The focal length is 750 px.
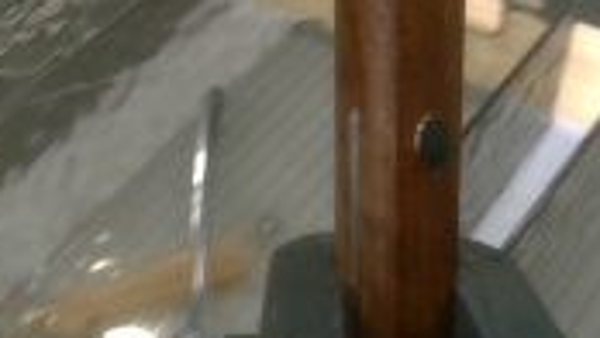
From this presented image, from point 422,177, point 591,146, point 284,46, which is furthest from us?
point 284,46

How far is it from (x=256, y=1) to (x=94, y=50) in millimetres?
103

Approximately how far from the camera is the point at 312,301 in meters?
0.09

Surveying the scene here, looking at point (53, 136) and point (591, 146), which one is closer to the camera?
point (591, 146)

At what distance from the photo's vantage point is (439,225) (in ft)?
0.28

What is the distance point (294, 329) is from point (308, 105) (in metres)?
0.30

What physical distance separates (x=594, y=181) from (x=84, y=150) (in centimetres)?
21.0

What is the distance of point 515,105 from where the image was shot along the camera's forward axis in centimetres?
29.1

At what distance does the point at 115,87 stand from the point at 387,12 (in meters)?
0.27

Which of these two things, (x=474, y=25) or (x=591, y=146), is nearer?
(x=591, y=146)

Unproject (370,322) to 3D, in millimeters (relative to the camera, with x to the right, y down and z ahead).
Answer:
(8, 18, 84)

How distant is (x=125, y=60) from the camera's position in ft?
1.07

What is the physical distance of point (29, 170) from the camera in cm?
30.6

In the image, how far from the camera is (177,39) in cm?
34.9

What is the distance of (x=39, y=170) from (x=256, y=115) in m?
0.11

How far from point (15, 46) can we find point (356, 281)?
300mm

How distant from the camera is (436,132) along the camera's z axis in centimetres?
8.2

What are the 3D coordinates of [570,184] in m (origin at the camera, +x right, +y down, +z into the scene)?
(0.093, 0.006, 0.255)

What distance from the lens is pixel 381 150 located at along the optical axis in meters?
0.08

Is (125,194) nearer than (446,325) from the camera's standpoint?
No

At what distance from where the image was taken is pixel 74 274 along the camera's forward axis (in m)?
0.32

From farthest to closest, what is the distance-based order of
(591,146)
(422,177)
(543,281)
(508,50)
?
(508,50) → (543,281) → (591,146) → (422,177)

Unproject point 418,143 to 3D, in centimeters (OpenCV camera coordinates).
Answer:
(1.3, -0.3, 8.2)
